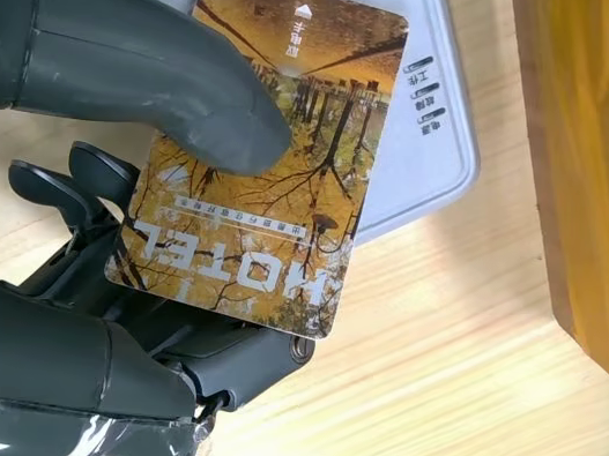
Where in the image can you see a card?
(266, 209)

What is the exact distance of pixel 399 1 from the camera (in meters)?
0.202

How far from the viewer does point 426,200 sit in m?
0.233

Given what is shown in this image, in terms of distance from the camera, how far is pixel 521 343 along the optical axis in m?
0.266

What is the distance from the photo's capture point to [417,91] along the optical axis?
215 millimetres

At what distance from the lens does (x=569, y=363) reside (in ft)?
0.893

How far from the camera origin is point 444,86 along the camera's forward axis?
0.710ft

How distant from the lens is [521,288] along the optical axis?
10.23 inches

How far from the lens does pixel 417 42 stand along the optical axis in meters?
0.209

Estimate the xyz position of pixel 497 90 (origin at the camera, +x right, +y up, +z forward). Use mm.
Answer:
(86, 62, 229)
